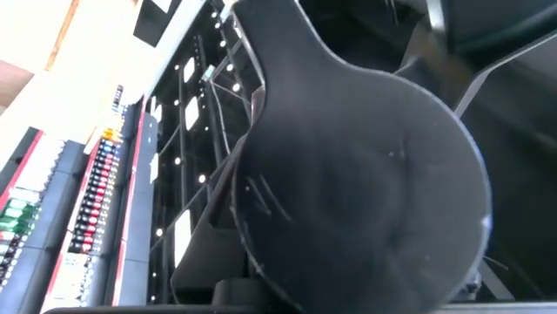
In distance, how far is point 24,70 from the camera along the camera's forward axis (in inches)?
29.25

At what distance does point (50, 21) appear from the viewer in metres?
0.727

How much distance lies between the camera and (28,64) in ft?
2.436

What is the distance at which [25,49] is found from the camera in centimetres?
72.6
